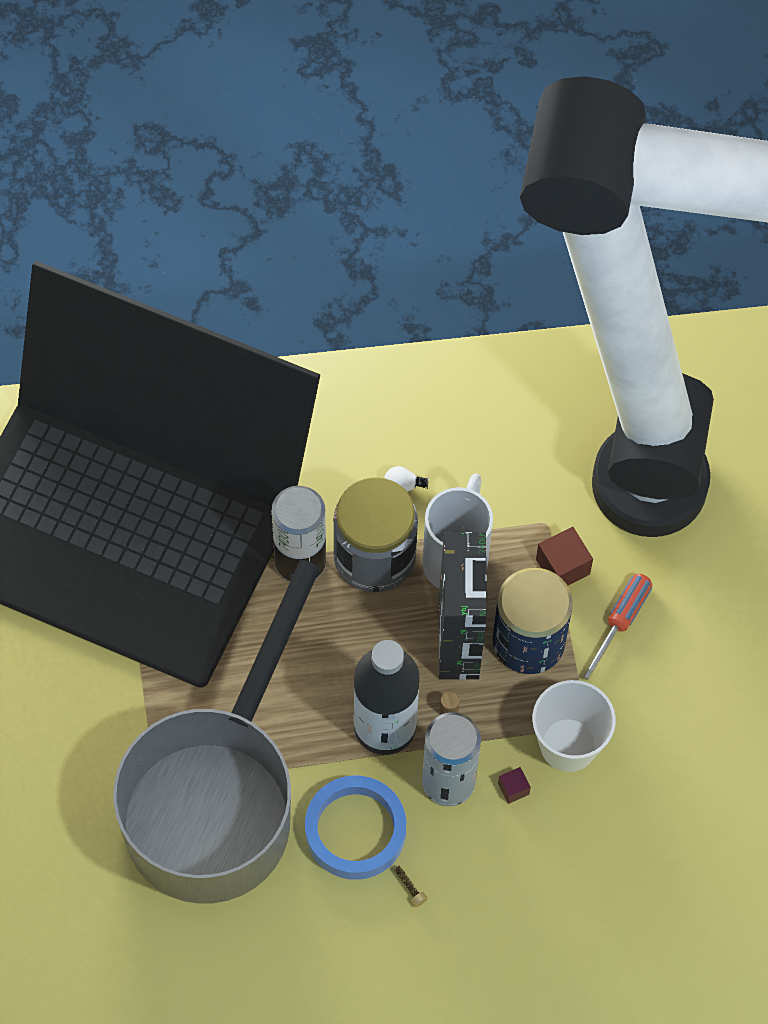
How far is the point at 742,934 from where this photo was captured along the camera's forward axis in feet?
8.988

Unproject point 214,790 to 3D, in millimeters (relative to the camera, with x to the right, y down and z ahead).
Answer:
(-168, 276, 2787)

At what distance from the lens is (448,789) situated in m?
2.737

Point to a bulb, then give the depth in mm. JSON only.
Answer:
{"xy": [406, 478], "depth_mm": 2905}

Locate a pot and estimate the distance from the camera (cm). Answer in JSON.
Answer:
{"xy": [212, 785], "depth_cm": 278.9}

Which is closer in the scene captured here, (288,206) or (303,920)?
(303,920)

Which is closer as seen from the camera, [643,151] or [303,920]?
[643,151]

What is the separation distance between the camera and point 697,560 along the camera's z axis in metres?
2.901

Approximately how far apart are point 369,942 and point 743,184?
2.739ft

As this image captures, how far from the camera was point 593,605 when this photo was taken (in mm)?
2879

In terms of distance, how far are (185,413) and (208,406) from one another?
0.031 meters

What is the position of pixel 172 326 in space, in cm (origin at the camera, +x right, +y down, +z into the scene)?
(-21.0, -18.4, 279.8)

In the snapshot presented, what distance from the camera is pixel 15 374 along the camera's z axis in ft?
12.170

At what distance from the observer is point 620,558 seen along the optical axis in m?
2.901

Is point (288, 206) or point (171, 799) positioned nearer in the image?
point (171, 799)

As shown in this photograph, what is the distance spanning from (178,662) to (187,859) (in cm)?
20.4

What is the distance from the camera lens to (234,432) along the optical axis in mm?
2857

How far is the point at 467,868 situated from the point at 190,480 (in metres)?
0.500

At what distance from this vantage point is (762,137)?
3.872 metres
